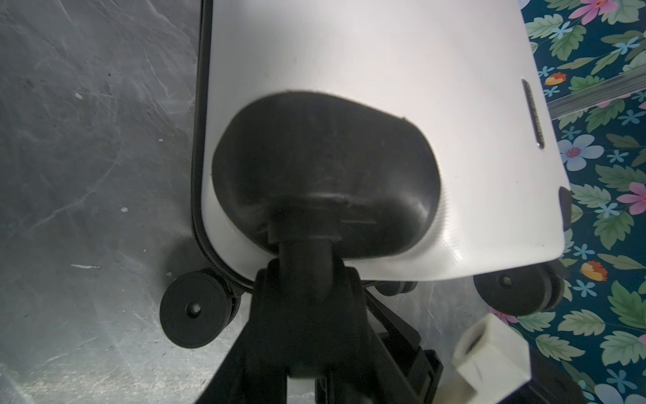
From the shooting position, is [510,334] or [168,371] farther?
[168,371]

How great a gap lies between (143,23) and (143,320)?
11.33 inches

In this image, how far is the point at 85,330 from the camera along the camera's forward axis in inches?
7.36

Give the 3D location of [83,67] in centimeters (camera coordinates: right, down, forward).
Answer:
(-21.4, -12.2, 21.1)

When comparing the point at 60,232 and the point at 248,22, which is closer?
the point at 248,22

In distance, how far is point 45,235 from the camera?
18.3 centimetres

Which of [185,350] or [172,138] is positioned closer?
[185,350]

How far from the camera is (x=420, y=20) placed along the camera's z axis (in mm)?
99

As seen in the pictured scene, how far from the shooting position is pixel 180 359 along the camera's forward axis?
217mm

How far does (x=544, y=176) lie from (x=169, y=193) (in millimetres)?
317

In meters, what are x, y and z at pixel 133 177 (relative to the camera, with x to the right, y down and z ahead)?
(-0.172, -0.025, 0.219)

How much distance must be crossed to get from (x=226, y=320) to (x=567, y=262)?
740mm

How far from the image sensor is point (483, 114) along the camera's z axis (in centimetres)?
11.6

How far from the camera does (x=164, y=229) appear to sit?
0.740 ft

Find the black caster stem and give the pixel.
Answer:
(307, 251)

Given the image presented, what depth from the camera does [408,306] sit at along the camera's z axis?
1.307 ft

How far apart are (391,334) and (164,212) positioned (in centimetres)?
24.4

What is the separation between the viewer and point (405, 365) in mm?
83
